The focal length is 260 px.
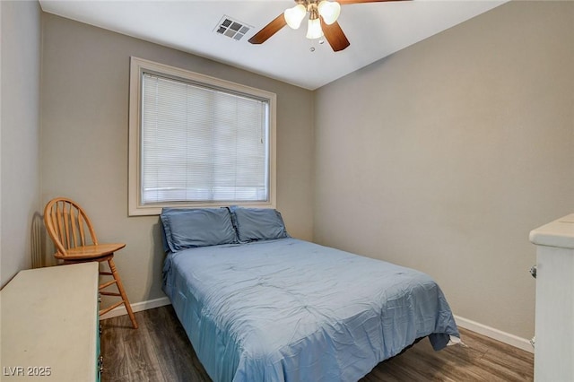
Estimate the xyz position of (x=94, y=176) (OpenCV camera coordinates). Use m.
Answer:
(-1.77, -0.14, 2.35)

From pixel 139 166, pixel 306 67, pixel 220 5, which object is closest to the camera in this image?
pixel 220 5

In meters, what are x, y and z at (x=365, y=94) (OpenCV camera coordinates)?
(0.96, -1.18, 3.12)

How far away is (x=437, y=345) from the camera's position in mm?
1781

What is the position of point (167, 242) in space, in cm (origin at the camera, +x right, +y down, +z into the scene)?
(-116, 50, 248)

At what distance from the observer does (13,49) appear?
1366mm

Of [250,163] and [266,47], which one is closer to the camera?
[266,47]

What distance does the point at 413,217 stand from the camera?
8.64ft

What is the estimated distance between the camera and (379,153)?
2.96 metres

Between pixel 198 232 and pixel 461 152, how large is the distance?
102 inches

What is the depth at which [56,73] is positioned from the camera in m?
2.20

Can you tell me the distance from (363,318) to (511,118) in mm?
1977

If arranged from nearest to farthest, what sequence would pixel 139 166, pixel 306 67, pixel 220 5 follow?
pixel 220 5 → pixel 139 166 → pixel 306 67

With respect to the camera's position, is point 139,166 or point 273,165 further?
point 273,165

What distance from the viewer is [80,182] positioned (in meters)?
2.28

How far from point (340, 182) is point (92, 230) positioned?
2.75 m

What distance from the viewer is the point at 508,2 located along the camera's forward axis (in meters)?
2.03

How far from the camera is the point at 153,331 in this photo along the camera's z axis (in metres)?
2.16

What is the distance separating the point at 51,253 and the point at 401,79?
146 inches

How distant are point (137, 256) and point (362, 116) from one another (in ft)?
9.68

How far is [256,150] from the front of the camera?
3.42 metres

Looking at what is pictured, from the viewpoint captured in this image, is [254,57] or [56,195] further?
[254,57]

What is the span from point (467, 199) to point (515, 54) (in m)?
1.19
